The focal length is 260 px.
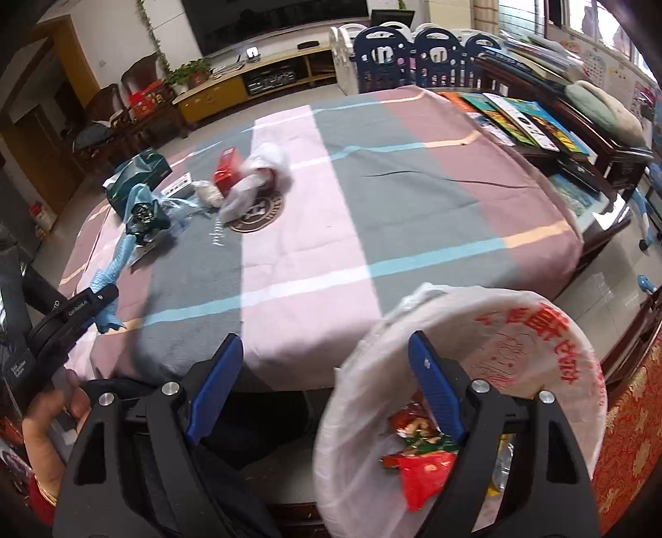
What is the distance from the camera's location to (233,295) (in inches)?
9.96

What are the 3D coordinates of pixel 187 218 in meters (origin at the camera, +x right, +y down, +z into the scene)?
(-0.217, -0.078, 0.346)

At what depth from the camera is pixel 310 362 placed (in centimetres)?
22.1

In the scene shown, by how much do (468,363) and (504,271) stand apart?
120 mm

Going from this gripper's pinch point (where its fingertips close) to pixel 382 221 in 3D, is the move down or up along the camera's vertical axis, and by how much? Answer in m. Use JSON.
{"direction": "up", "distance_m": 0.088}

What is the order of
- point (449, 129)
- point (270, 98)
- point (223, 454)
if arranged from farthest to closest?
point (270, 98), point (449, 129), point (223, 454)

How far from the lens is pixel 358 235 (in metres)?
0.265

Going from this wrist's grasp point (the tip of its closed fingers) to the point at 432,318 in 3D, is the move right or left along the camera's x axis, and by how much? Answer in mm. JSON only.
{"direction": "right", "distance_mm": 84}

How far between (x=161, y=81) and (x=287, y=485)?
296.9 centimetres

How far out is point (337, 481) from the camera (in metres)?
0.145

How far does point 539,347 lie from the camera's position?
0.186 meters

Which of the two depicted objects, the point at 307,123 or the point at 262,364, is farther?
the point at 307,123

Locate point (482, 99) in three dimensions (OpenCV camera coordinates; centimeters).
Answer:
(32.7, -35.8, 37.4)

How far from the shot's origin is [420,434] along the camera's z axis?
259mm

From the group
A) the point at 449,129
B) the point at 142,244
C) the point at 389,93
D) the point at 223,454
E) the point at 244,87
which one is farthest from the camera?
the point at 244,87

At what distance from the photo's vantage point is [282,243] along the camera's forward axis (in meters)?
0.279

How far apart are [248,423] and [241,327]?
19.3 centimetres

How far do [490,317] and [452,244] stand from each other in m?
0.084

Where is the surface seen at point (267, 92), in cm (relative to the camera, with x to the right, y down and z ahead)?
(-53.2, -155.9, 180.7)

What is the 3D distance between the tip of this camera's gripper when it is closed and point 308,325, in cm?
9.5

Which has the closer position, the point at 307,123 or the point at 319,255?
the point at 319,255

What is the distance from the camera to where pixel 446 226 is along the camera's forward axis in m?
0.252

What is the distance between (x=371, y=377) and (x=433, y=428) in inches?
6.72

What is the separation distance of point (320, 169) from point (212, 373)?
12.52 inches

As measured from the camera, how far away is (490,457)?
0.137 feet

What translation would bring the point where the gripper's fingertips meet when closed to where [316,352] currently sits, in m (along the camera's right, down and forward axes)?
(-0.011, 0.037, 0.087)

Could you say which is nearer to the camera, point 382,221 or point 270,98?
point 382,221
